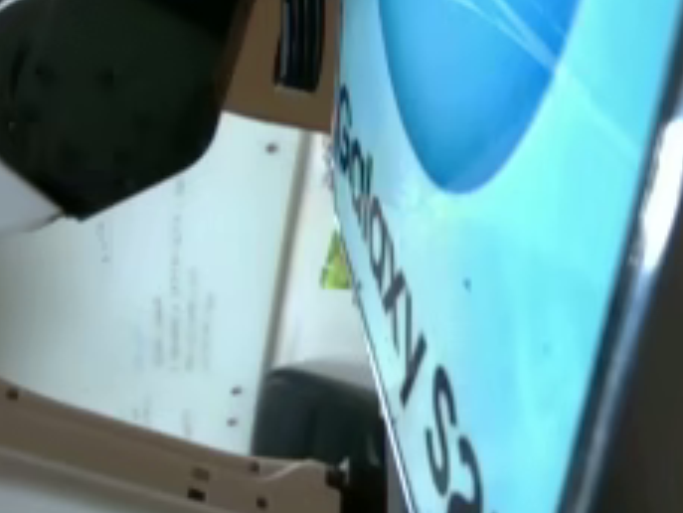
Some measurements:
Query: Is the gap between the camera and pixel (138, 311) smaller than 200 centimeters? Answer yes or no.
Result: No
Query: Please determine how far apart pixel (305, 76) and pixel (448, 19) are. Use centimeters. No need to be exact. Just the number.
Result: 11
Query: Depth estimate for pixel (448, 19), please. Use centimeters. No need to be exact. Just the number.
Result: 6
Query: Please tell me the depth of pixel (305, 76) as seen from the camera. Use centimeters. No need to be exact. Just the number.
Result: 17
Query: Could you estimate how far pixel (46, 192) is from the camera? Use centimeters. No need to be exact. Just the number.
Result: 25
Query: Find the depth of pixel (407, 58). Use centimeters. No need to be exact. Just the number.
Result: 7
